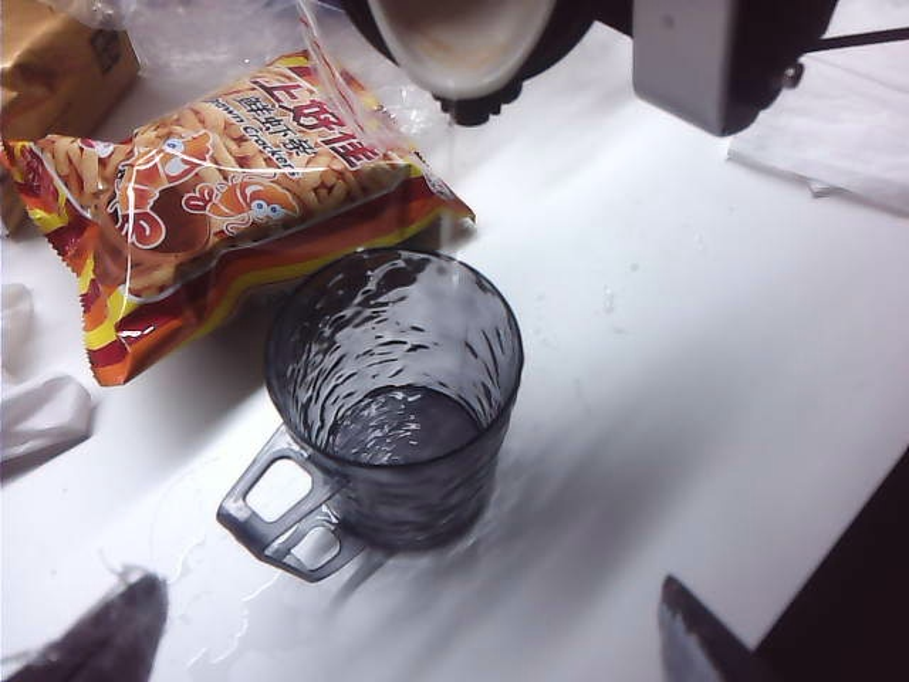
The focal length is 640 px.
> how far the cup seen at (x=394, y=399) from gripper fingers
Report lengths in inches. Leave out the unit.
7.0
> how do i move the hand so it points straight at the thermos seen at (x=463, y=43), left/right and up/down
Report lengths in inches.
right by 0.3 / up by 2.7
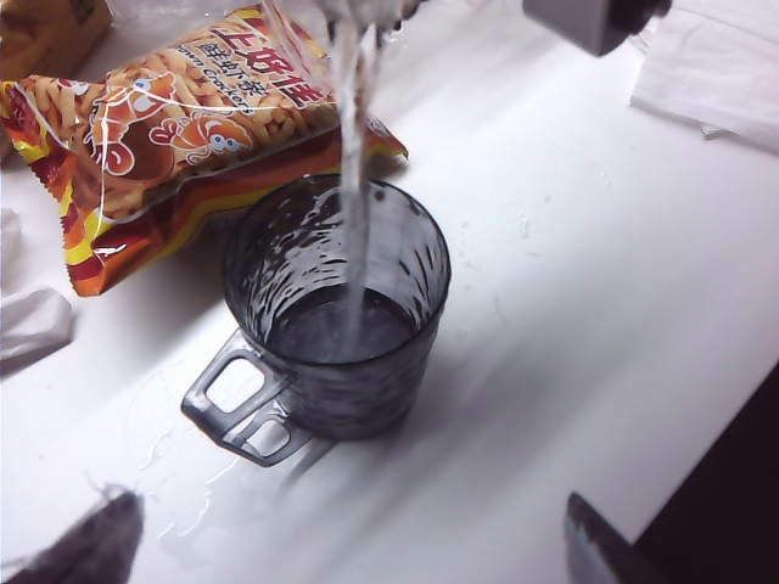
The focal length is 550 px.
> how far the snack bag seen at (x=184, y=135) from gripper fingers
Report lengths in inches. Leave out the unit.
8.2
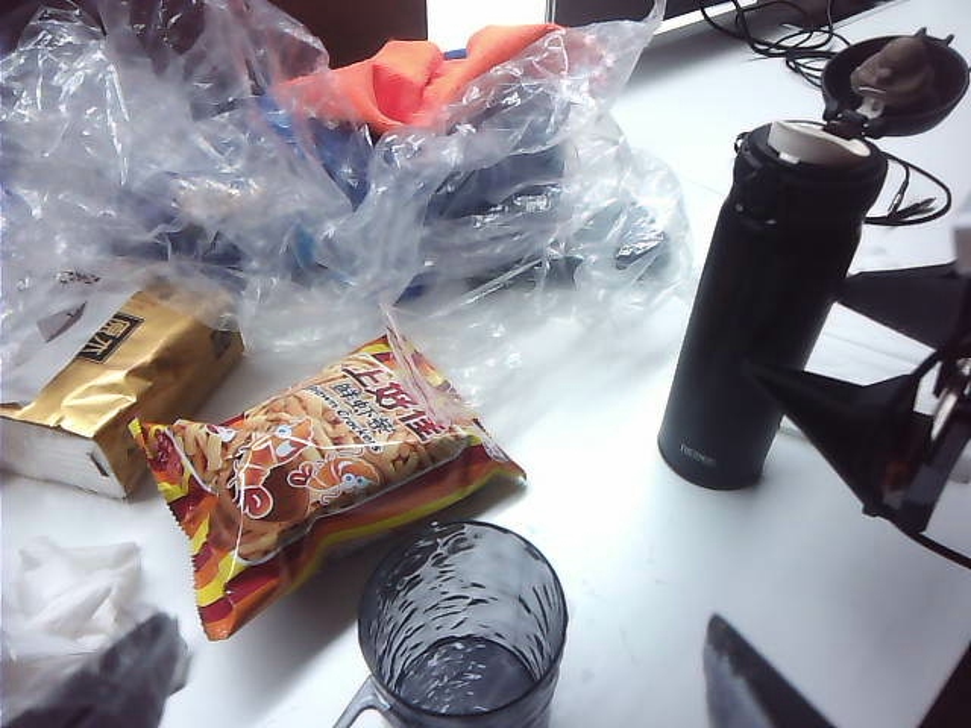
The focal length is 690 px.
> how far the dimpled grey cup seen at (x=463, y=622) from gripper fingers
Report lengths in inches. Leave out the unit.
9.3
